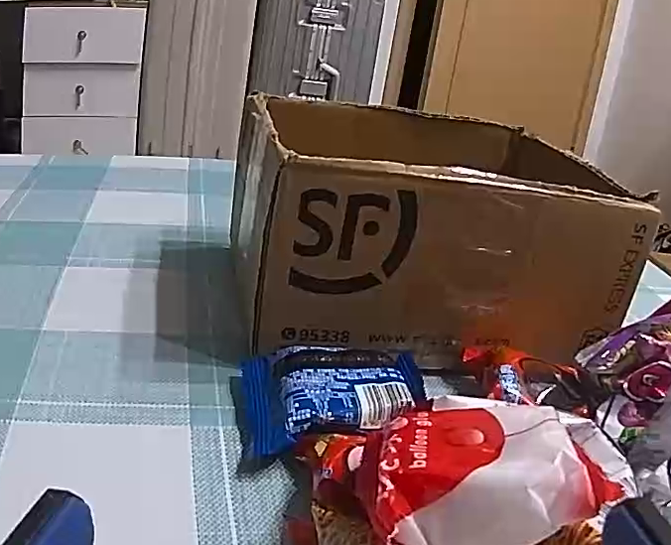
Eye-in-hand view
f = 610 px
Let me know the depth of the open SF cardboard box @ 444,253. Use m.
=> Roughly 0.340 m.
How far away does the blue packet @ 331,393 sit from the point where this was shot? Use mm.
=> Roughly 293 mm.
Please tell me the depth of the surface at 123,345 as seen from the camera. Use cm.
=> Roughly 35.9 cm.
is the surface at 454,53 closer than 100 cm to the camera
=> Nope.
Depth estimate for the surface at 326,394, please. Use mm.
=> Roughly 291 mm.
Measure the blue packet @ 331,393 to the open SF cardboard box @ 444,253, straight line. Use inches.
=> Roughly 4.1 in.
